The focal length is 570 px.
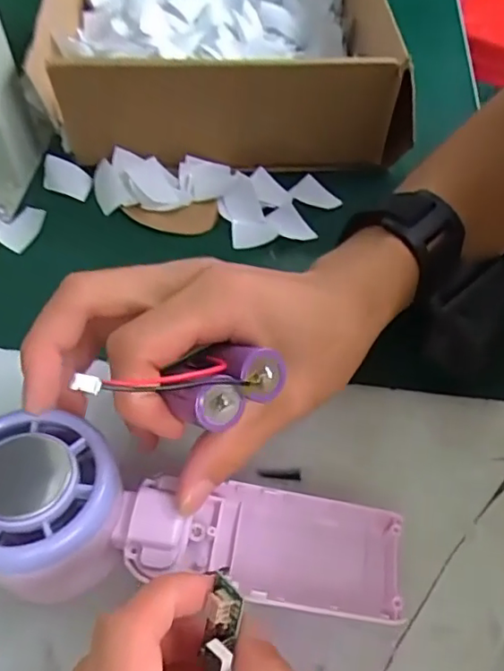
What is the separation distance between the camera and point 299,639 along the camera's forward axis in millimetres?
212

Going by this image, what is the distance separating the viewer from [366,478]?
0.829ft

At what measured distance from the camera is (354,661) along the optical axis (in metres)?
0.206

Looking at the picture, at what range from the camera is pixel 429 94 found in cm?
82.0

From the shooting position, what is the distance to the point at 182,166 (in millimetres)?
362

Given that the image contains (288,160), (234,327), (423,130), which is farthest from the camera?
(423,130)

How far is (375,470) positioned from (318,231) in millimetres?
159

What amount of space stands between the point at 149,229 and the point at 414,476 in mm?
209

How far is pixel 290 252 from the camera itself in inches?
13.38

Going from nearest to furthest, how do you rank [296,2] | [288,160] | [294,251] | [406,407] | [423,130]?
[406,407] < [294,251] < [288,160] < [296,2] < [423,130]

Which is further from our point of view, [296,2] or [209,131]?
[296,2]

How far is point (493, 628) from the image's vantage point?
209mm

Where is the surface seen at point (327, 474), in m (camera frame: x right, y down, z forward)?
(0.035, 0.064, 0.253)

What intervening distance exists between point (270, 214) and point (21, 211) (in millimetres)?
147

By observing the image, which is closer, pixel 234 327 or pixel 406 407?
pixel 234 327

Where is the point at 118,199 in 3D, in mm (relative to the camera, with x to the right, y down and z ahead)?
(-81, -82, 358)

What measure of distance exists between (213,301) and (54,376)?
60 mm

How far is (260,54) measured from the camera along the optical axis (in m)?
0.399

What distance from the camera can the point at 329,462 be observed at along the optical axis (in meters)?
0.256

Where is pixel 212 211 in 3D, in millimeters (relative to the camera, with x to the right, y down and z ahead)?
(-23, -74, 350)

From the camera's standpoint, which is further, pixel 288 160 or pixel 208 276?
pixel 288 160

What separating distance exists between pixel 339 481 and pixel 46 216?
0.227m

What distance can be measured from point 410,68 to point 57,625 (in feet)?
1.090
